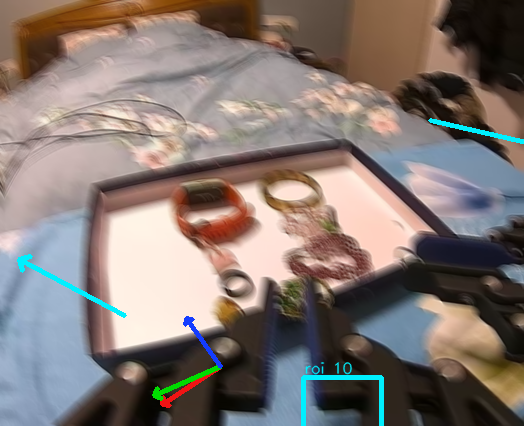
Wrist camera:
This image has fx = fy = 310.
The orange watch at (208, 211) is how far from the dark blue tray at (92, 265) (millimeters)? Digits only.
125
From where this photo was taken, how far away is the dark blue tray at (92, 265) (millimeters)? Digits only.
211
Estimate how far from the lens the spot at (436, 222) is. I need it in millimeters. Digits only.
253
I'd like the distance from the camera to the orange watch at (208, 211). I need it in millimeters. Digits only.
297
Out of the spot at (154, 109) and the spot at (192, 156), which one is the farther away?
spot at (154, 109)
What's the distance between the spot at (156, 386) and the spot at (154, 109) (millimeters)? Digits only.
852
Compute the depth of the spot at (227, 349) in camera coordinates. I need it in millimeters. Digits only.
79
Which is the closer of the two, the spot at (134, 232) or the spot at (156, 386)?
spot at (156, 386)
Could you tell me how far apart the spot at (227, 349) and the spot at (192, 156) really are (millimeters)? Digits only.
557
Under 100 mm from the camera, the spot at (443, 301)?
No
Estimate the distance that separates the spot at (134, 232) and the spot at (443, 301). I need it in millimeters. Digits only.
255
